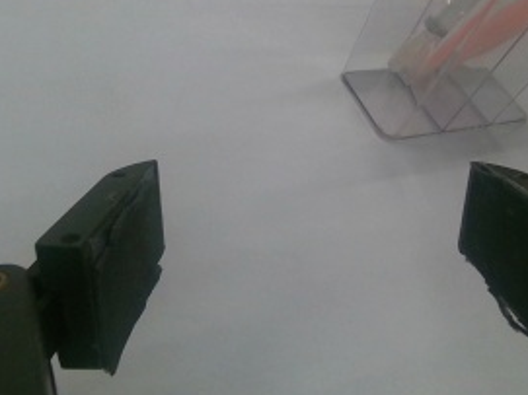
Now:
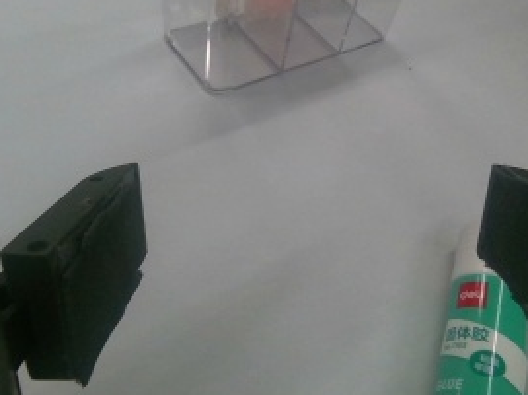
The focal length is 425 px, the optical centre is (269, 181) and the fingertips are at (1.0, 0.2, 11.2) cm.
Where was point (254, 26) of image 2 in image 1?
[418, 84]
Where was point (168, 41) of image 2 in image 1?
[345, 81]
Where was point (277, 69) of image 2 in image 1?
[439, 128]
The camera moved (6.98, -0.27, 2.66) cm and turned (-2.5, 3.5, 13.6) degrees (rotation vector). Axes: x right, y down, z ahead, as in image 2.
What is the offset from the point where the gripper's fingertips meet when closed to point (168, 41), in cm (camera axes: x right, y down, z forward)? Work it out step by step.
In image 1: (345, 81)
Lens distortion: small
With the camera's turn undone = (345, 81) rotated by (2.5, -3.5, -13.6) degrees = (292, 50)
Parallax in x = 292 - 168 = 124 px
Pixels from centre = 292 - 269 = 23 px
Depth = (focal length * move right - pixels from centre * move ahead) / parallax = (425 * 6.98 - 23 * 2.66) / 124 = (2966.5 - 61.18) / 124 = 2905.32 / 124 = 23.4 cm
Right of the camera = (x - centre x) * depth / focal length = (168 - 269) * 23.4 / 425 = -5.6 cm
Down from the camera = (y - centre y) * depth / focal length = (41 - 181) * 23.4 / 425 = -7.7 cm
From the fingertips = (right, down, depth) - fingertips = (-5.6, -7.7, 23.4) - (1.0, 0.2, 11.2) = (-6.6, -7.9, 12.2) cm
Would the fingertips close on that exact spot? no
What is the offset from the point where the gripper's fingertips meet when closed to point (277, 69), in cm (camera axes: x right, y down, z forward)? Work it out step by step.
In image 1: (439, 128)
Lens distortion: small
With the camera's turn undone = (439, 128) rotated by (2.5, -3.5, -13.6) degrees = (392, 75)
Parallax in x = 392 - 277 = 115 px
Pixels from centre = 392 - 269 = 123 px
Depth = (focal length * move right - pixels from centre * move ahead) / parallax = (425 * 6.98 - 123 * 2.66) / 115 = (2966.5 - 327.18) / 115 = 2639.32 / 115 = 23.0 cm
Right of the camera = (x - centre x) * depth / focal length = (277 - 269) * 23.0 / 425 = 0.4 cm
Down from the camera = (y - centre y) * depth / focal length = (69 - 181) * 23.0 / 425 = -6.1 cm
From the fingertips = (right, down, depth) - fingertips = (0.4, -6.1, 23.0) - (1.0, 0.2, 11.2) = (-0.6, -6.3, 11.8) cm
Would the fingertips close on that exact spot? no
